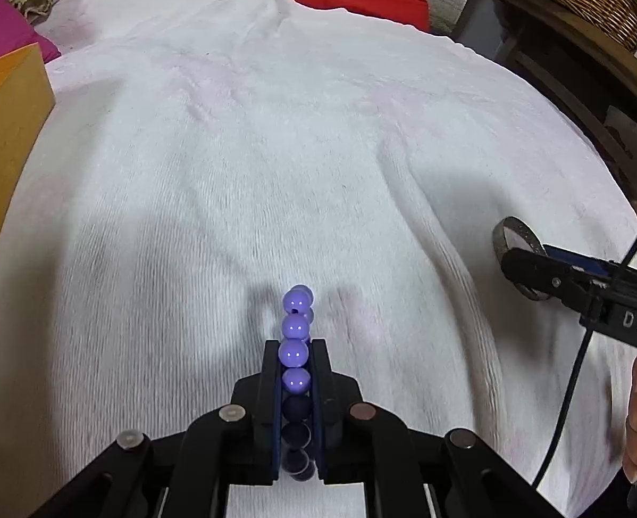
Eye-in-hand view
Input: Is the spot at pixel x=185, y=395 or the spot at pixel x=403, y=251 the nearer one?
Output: the spot at pixel x=185, y=395
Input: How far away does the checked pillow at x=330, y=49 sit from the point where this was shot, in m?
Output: There isn't a checked pillow in this view.
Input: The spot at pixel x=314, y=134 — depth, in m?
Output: 0.215 m
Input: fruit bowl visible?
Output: no
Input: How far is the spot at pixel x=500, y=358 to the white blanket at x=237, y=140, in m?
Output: 0.202 m
